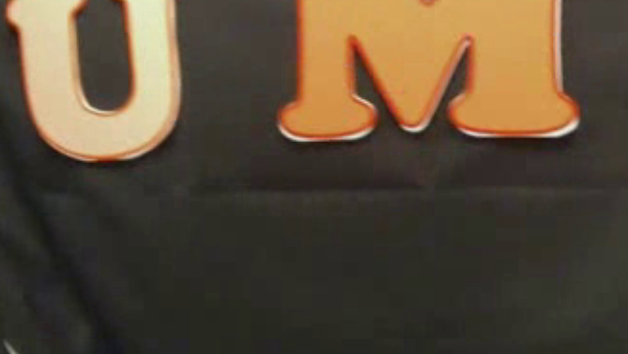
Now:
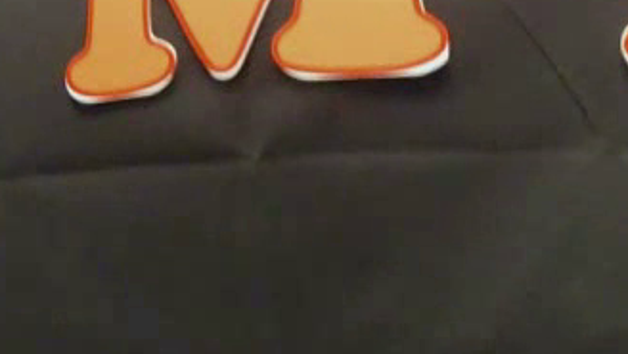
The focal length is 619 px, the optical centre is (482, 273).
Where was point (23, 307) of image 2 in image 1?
[217, 294]
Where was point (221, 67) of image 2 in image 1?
[410, 123]
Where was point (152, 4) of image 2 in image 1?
[354, 70]
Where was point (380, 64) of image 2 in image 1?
[528, 128]
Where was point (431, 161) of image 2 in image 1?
[559, 196]
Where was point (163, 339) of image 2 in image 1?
[344, 317]
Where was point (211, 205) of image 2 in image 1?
[394, 222]
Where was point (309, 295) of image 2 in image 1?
[464, 286]
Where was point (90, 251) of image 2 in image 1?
[287, 253]
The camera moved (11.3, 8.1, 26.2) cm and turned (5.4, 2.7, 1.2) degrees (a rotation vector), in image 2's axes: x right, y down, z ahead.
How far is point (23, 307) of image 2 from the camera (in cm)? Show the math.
Same point in image 1: (217, 294)
Lens distortion: too large to triangulate
Depth ≈ 59.7 cm
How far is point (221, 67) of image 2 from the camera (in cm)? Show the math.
Same point in image 1: (410, 123)
Lens distortion: too large to triangulate
Depth ≈ 53.3 cm
